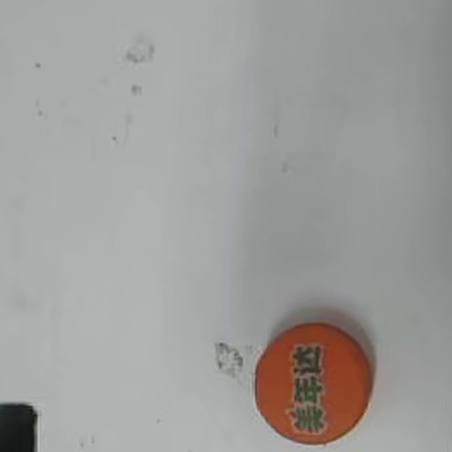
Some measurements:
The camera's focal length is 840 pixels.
Prompt: Estimate the orange cap's real width, not how big it looks in the image. Answer in a sentence.
Response: The physical width of the orange cap comes out to 0.029 metres.

Prompt: Estimate how far from the lens the orange cap is. Answer in a sentence.
Response: The range from the camera to the orange cap is 0.203 metres.

